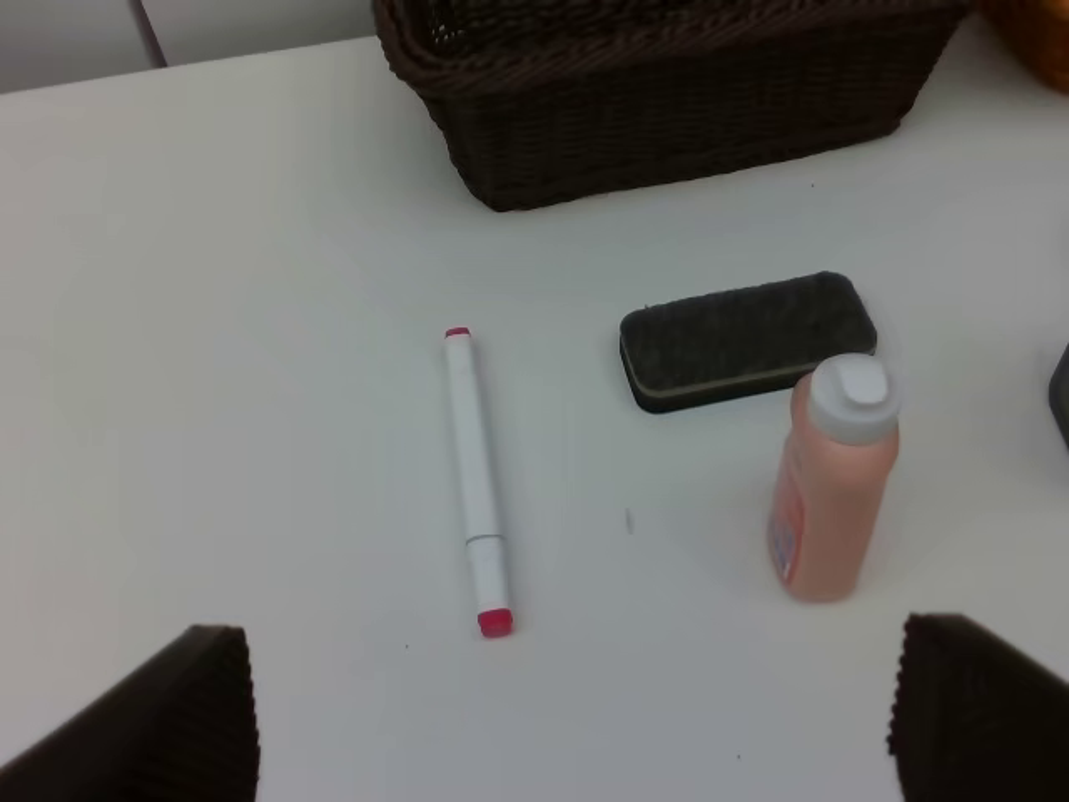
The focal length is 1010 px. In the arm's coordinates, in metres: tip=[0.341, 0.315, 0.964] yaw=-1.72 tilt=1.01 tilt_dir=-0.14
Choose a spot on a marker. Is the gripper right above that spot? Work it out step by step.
Marker: at (478, 483)
Going straight down, the gripper lands: below the picture
Offset right in the picture: about -0.034 m
Offset up in the picture: about 0.167 m
Picture right, in the arm's axes = (cos(yaw), sin(yaw)) = (cos(-1.72), sin(-1.72)) = (-0.149, -0.989)
Picture up, in the arm's axes = (-sin(yaw), cos(yaw)) = (0.989, -0.149)
Move = offset right * picture right + offset up * picture up = -0.034 * (-0.149, -0.989) + 0.167 * (0.989, -0.149) = (0.170, 0.009) m
New position = tip + move = (0.341, 0.315) + (0.170, 0.009) = (0.511, 0.324) m
Distance to move = sqrt(0.170^2 + 0.009^2) = 0.170 m
Lined up (within 0.02 m)? 0.170 >= 0.02, so no
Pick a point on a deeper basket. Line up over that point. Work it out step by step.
Deeper basket: at (668, 101)
Going straight down, the gripper lands: below the picture
Offset right in the picture: about 0.056 m
Offset up in the picture: about 0.355 m
Picture right, in the arm's axes = (cos(yaw), sin(yaw)) = (cos(-1.72), sin(-1.72)) = (-0.149, -0.989)
Picture up, in the arm's axes = (-sin(yaw), cos(yaw)) = (0.989, -0.149)
Move = offset right * picture right + offset up * picture up = 0.056 * (-0.149, -0.989) + 0.355 * (0.989, -0.149) = (0.343, -0.108) m
New position = tip + move = (0.341, 0.315) + (0.343, -0.108) = (0.684, 0.207) m
Distance to move = sqrt(0.343^2 + (-0.108)^2) = 0.360 m
Lined up to begin with (within 0.02 m)? 0.360 >= 0.02, so no
